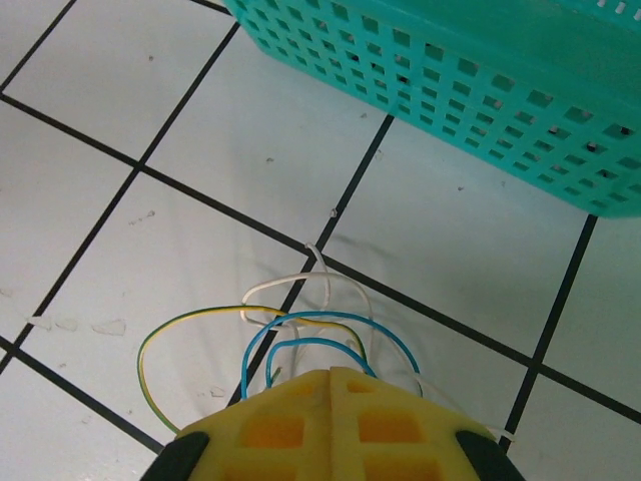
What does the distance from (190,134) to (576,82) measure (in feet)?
0.556

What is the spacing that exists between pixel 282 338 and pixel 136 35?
0.185 m

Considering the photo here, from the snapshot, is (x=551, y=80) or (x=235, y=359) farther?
(x=235, y=359)

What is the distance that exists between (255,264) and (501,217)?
11.0cm

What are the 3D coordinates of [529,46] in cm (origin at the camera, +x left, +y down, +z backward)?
(-4.0, -3.8, -7.4)

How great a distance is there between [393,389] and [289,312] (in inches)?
3.75

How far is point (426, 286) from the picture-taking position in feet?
0.549

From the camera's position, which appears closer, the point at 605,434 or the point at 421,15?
the point at 421,15

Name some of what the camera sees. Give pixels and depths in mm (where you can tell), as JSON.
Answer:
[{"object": "teal basket", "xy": [481, 59], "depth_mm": 80}, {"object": "cables", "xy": [317, 342]}]

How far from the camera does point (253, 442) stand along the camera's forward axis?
0.239ft

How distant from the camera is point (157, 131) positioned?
19.9cm

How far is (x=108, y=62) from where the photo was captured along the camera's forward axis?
0.214m

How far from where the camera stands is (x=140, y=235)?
0.185 meters

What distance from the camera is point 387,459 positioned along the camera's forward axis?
57mm

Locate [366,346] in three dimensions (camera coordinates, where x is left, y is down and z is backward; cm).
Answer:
(-1.9, 4.2, -16.3)

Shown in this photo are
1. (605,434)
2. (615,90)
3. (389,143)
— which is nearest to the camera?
(615,90)

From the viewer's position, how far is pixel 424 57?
11.8cm

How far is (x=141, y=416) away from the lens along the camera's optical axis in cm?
16.3
